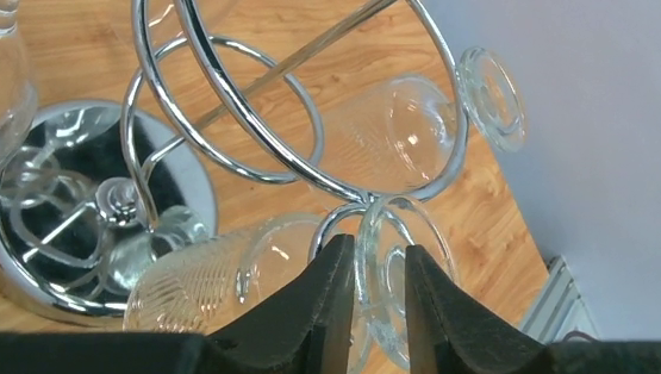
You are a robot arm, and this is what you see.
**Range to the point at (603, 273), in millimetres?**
Roughly 763 millimetres from the viewpoint.

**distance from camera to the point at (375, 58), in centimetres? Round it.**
Its depth is about 61 centimetres.

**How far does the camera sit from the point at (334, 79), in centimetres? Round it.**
Around 55 centimetres.

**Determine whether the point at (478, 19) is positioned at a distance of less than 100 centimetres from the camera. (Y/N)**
Y

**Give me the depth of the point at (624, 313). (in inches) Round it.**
Maybe 30 inches.

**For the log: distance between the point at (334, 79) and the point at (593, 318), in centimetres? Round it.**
roughly 59 centimetres

